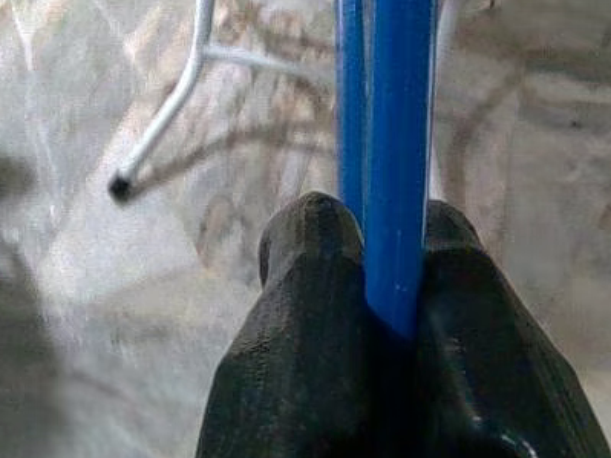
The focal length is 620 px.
Question: Judging from the image, how far is the spot at pixel x=316, y=202 from the spot at pixel x=354, y=346? I need it in centimetres. Number only.
Answer: 3.1

Question: Who's farther from the camera here, the spot at pixel x=258, y=45 or the spot at pixel x=66, y=239?
Answer: spot at pixel x=258, y=45

Question: Using depth, how far is the spot at pixel x=258, y=45 from the spot at pixel x=101, y=402? I need it in centimetres. Number only.
Answer: 62.4

Question: How far is the spot at pixel x=66, y=239 to the spot at pixel x=499, y=63? I need it in centimetres. Number only.
Answer: 76.9

Question: What distance separates the spot at pixel x=101, y=402 from the camera? I need it in centimetres. Number only.
Answer: 76.9

Question: What's the range from the camera to the spot at pixel x=92, y=420? I need it in centimetres. Number only.
Answer: 75.9

Question: Answer this for the image: the spot at pixel x=316, y=202 closer to the camera than the spot at pixel x=499, y=63? Write 1 for yes and 0 for no.
Answer: 1

Question: How far does the camera sit from the spot at pixel x=354, y=346? I need it in centimetres. Number only.
Answer: 6.1

